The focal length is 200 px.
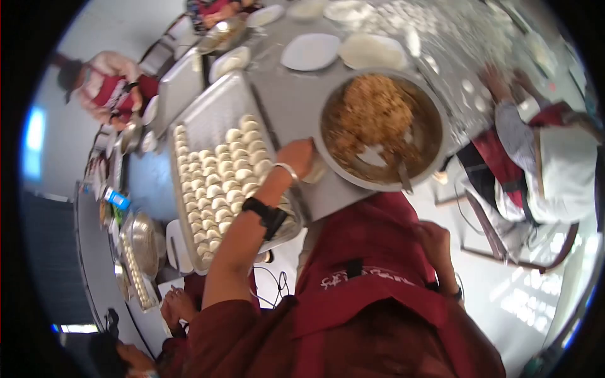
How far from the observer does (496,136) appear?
0.396m

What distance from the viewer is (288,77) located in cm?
52.1

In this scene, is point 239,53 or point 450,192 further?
point 450,192

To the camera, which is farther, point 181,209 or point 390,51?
point 181,209

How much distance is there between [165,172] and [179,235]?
333 millimetres

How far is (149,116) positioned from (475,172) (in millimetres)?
1468

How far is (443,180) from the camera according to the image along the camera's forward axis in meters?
0.890

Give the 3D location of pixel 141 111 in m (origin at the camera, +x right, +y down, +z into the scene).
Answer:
(-1.100, -0.487, 0.776)

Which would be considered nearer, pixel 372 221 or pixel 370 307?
pixel 370 307

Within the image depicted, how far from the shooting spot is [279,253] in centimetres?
115.0

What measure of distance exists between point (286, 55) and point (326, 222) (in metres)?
0.547

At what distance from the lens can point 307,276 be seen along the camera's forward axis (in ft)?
1.497

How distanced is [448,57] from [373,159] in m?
0.482

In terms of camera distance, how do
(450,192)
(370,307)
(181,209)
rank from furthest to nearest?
1. (450,192)
2. (181,209)
3. (370,307)

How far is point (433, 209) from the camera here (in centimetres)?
95.8

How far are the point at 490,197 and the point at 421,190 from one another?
0.566 meters

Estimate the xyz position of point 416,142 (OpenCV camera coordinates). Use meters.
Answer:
(0.235, -0.110, 0.405)

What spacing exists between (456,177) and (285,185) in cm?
63.7

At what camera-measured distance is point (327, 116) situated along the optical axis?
41.2cm

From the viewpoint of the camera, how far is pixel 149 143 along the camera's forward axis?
0.641m

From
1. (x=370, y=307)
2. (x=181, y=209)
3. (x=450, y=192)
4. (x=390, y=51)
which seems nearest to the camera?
(x=370, y=307)

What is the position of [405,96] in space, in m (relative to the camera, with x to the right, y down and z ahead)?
(0.218, -0.226, 0.401)

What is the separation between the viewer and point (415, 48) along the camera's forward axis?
38.2 centimetres
